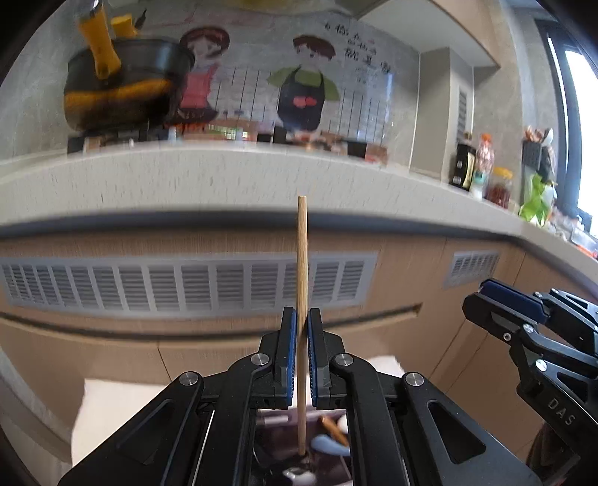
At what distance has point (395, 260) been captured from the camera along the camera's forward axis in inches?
12.08

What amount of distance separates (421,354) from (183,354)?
52.8cm

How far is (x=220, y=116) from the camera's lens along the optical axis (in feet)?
2.017

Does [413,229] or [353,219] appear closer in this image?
[353,219]

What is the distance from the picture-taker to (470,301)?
0.363ft

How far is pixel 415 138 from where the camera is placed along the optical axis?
847 millimetres

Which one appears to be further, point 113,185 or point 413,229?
point 413,229

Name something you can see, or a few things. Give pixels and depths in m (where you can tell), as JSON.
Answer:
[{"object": "upright chopstick", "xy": [302, 262]}, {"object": "kitchen counter", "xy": [232, 176], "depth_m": 0.173}]

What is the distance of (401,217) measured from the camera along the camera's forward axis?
9.77 inches

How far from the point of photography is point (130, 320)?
214mm

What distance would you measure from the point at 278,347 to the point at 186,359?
25.1 centimetres

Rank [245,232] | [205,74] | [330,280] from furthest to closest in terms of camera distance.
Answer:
[205,74] > [330,280] > [245,232]

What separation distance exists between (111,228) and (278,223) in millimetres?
176

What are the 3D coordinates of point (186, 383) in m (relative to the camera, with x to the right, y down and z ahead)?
(-0.040, 0.046, 0.065)

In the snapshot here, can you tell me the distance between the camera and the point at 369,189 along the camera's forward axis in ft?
0.716

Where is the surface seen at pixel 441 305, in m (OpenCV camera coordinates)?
(0.301, 0.112, 0.414)

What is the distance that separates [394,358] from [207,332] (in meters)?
0.352

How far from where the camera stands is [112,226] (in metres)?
0.170
